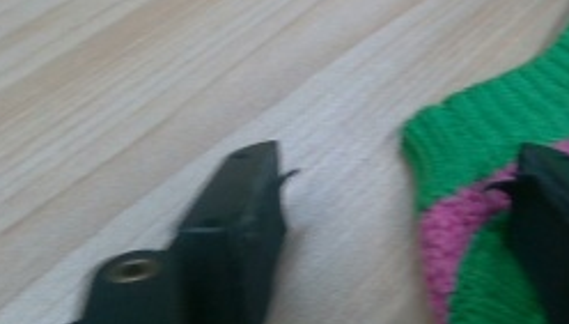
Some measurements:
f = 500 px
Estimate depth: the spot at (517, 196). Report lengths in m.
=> 0.084 m.
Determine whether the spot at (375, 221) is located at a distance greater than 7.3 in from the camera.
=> No
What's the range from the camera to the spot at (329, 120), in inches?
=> Looks like 4.9 in.
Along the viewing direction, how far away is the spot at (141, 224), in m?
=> About 0.113 m.
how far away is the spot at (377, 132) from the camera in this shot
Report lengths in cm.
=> Roughly 12.2 cm.
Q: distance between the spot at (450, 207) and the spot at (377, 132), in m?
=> 0.036 m
